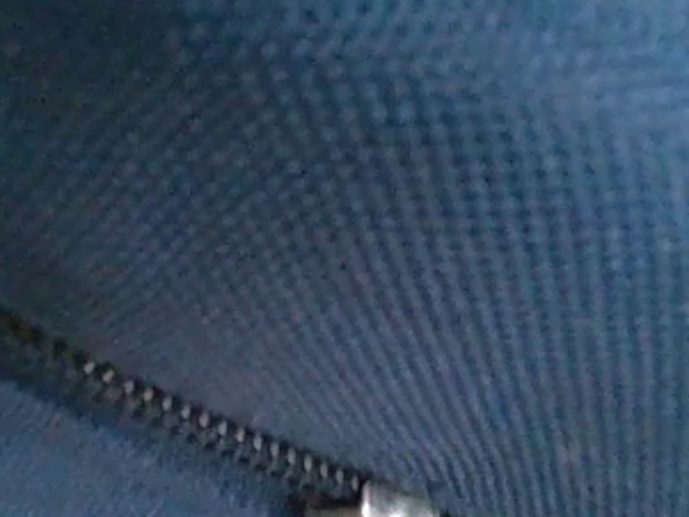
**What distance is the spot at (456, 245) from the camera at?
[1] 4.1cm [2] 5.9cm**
2

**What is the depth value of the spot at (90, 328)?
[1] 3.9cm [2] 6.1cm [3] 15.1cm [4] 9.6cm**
2

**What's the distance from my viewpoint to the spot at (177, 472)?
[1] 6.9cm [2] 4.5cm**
1

